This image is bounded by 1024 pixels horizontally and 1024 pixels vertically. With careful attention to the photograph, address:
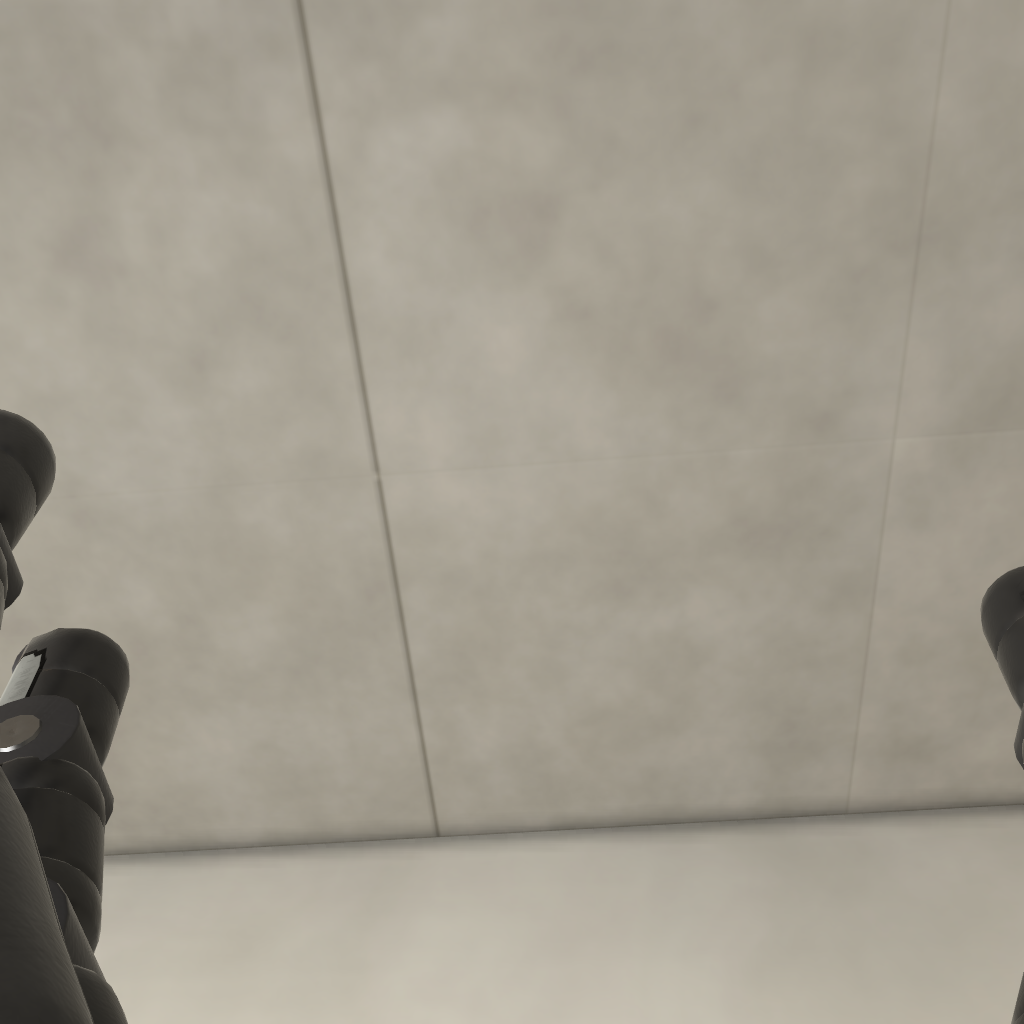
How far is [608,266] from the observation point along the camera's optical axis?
3.209 ft

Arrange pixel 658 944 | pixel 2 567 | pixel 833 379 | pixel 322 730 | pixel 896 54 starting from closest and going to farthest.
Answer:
pixel 2 567 < pixel 896 54 < pixel 833 379 < pixel 658 944 < pixel 322 730

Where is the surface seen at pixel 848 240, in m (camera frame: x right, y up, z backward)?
(0.348, 0.281, -0.965)

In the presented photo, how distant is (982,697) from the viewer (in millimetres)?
1255

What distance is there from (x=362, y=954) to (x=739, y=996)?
480mm

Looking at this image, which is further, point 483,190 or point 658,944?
point 658,944

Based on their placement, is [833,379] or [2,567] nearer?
[2,567]

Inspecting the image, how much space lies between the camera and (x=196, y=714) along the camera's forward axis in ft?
4.17

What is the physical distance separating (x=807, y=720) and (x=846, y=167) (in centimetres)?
72.0

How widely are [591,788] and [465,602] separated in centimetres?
36.4

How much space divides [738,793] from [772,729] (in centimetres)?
12.5

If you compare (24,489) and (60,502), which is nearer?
(24,489)

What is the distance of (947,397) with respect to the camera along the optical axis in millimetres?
1048

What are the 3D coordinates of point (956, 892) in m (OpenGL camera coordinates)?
(0.587, -0.502, -1.231)

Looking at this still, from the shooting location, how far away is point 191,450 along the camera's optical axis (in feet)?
3.55

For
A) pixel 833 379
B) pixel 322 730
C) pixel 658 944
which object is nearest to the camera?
pixel 833 379

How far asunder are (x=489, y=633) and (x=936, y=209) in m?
0.70

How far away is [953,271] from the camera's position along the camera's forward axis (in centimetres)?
98.0

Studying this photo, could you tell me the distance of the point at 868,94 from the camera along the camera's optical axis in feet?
2.95

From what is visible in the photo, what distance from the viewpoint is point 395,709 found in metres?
1.27

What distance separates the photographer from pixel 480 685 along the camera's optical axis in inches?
49.07

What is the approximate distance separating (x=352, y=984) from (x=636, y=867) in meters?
0.41

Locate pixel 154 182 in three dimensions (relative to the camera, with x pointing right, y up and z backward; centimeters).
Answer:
(-36.0, 33.2, -93.9)
